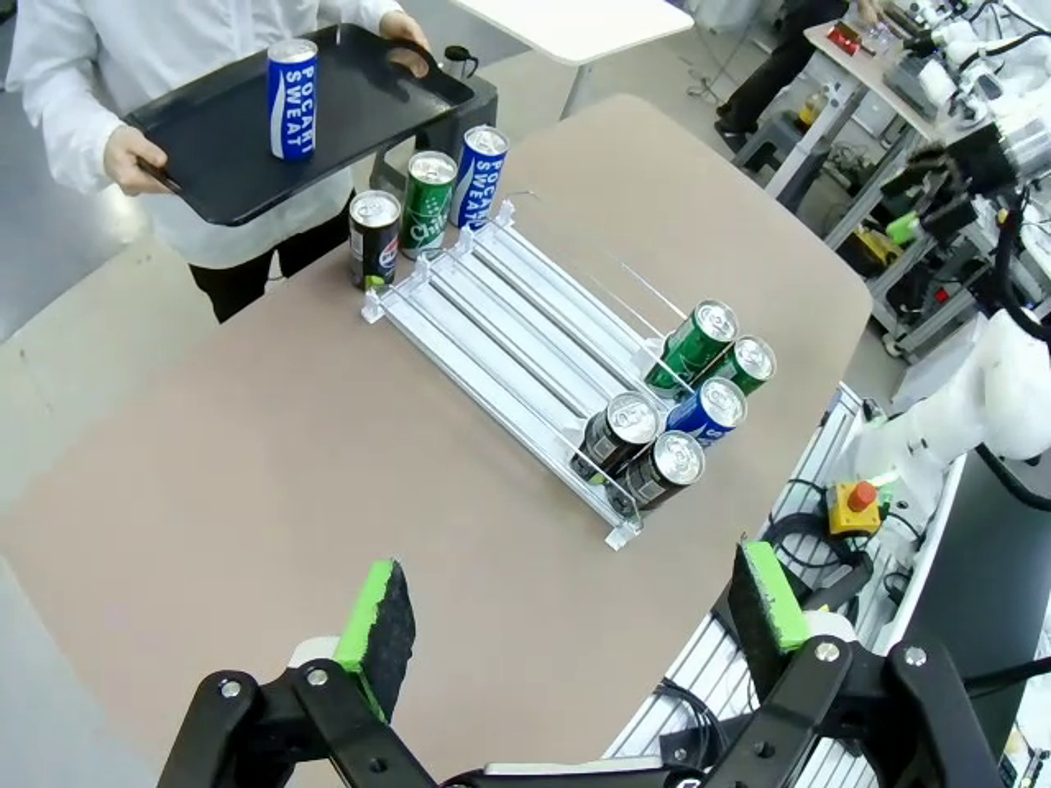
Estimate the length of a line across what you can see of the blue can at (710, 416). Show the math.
True size ≈ 5.0 cm
Edge pixels: (692, 394), (726, 434)
Size in pixels = √((726 - 692)² + (434 - 394)²) = 52 px
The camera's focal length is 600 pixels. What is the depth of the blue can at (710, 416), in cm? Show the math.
Distance = focal length · true size / size in pixels = 600 · 5.0 / 52 = 57.7 cm
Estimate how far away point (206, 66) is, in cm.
55.4
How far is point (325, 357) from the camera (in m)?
0.610
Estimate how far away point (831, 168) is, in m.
2.435
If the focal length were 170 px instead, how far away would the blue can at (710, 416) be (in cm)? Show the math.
Distance = focal length · true size / size in pixels = 170 · 5.0 / 52 = 16.3 cm
